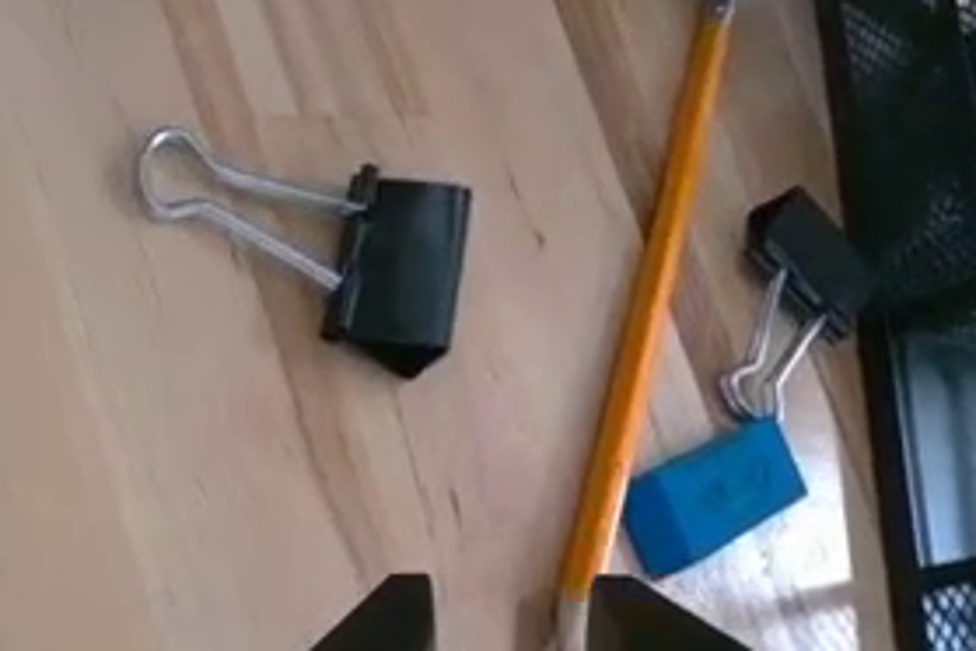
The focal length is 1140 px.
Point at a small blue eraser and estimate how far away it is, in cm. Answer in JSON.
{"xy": [697, 502], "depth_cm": 22.0}
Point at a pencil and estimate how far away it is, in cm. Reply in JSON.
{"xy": [704, 64], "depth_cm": 27.2}
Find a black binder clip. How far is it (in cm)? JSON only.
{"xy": [393, 278], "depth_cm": 18.9}
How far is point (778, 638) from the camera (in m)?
0.233
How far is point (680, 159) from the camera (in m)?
0.256
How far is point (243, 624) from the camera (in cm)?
16.6
